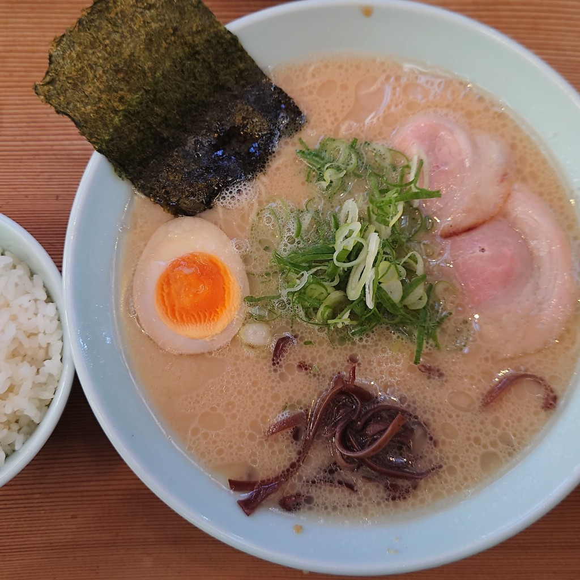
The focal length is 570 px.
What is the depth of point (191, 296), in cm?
21.9
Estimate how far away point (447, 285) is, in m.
0.223
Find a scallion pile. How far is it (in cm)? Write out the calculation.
Position in the image: (354, 245)
Edge pixels: (345, 141), (359, 336)
Apparent size = √((359 − 345)² + (336 − 141)²) = 196 px
Physical size ≈ 7.4 cm
Distance = focal length × physical size / apparent size = 570 × 7.4 / 196 = 21.5 cm
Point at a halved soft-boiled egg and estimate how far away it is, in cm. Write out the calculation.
Position in the image: (190, 286)
Edge pixels: (187, 217), (192, 353)
Apparent size = √((192 − 187)² + (353 − 217)²) = 136 px
Physical size ≈ 5.3 cm
Distance = focal length × physical size / apparent size = 570 × 5.3 / 136 = 22.2 cm
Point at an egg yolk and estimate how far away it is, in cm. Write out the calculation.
Position in the image: (196, 295)
Edge pixels: (186, 254), (207, 337)
Apparent size = √((207 − 186)² + (337 − 254)²) = 86 px
Physical size ≈ 3.3 cm
Distance = focal length × physical size / apparent size = 570 × 3.3 / 86 = 21.9 cm
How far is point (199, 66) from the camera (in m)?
0.214
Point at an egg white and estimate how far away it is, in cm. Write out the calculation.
Position in the image: (157, 263)
Edge pixels: (175, 353), (190, 217)
Apparent size = √((190 − 175)² + (353 − 217)²) = 137 px
Physical size ≈ 5.3 cm
Distance = focal length × physical size / apparent size = 570 × 5.3 / 137 = 22.1 cm
